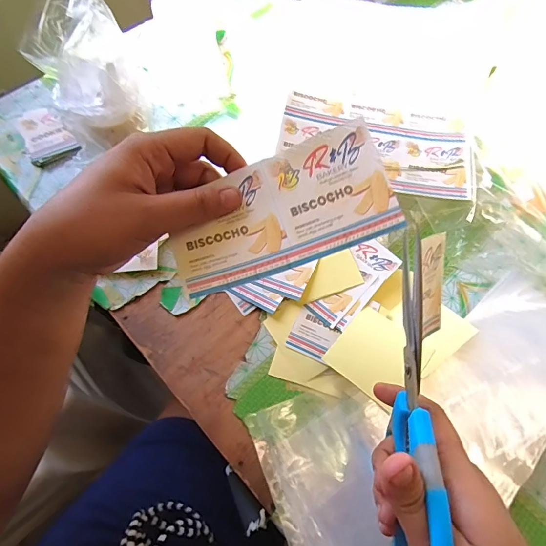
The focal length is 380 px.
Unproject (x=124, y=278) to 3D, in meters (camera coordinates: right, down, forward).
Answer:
(-0.151, 0.006, 0.386)

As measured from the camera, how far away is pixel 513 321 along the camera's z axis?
1.147 ft

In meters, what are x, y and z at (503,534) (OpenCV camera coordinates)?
(0.106, 0.120, 0.174)

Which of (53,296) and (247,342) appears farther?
(247,342)

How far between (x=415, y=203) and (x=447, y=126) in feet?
0.305

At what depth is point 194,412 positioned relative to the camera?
33.3 cm

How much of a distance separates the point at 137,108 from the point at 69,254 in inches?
8.94

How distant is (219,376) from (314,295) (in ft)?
0.385

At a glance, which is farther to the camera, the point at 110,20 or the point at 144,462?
the point at 144,462

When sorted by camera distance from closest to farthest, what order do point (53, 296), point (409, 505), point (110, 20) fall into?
point (409, 505) → point (53, 296) → point (110, 20)

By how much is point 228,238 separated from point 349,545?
22.9cm

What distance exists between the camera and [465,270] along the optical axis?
0.400 meters

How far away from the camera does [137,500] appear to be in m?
0.373

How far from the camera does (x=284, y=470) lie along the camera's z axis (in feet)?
0.955

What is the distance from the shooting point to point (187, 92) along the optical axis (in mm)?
502

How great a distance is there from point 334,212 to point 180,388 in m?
0.215

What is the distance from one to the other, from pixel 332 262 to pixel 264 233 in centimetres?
15.7

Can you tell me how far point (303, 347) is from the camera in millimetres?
356

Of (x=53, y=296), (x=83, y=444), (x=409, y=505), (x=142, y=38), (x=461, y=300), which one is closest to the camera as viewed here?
(x=409, y=505)

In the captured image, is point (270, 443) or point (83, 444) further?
point (83, 444)

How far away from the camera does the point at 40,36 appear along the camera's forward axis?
0.300m

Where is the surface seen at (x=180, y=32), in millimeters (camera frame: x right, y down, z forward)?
(-131, -342, 539)

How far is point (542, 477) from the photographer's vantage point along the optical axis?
31.8cm
